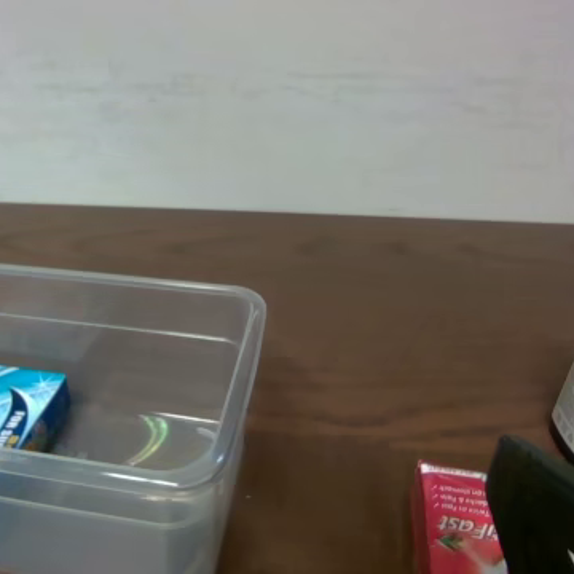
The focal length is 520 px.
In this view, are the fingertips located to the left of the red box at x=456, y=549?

yes

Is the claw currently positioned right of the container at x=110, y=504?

yes

